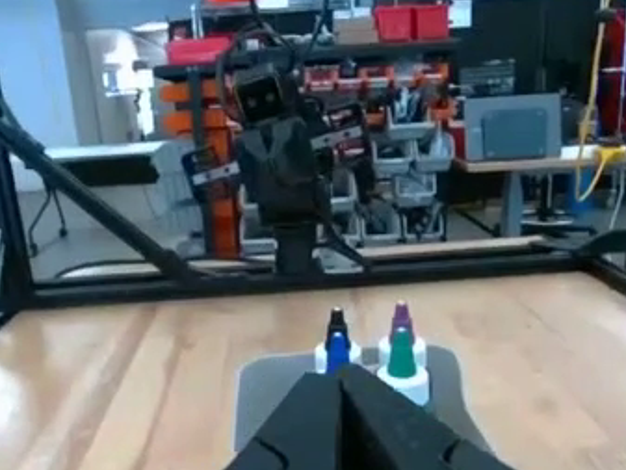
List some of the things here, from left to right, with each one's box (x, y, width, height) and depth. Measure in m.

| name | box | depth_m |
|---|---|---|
| red plastic bin | [165, 37, 65, 28] | 2.453 |
| cardboard box | [334, 17, 45, 28] | 2.166 |
| red plastic bin | [373, 6, 41, 37] | 2.155 |
| red plastic bin | [412, 4, 38, 37] | 2.160 |
| gray metal box | [464, 93, 99, 69] | 2.204 |

